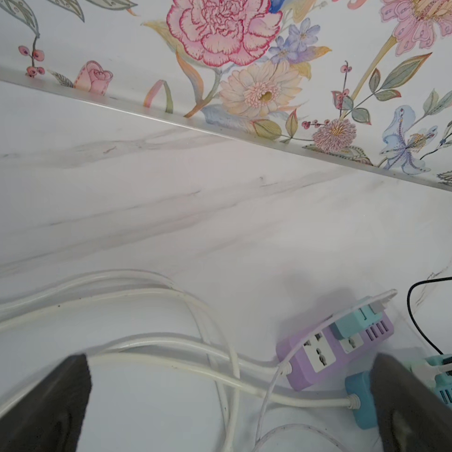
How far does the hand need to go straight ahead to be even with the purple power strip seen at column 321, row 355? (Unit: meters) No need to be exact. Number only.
0.17
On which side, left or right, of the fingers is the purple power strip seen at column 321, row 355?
right
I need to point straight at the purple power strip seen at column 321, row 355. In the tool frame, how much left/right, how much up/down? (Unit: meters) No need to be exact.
right 0.10 / down 0.21
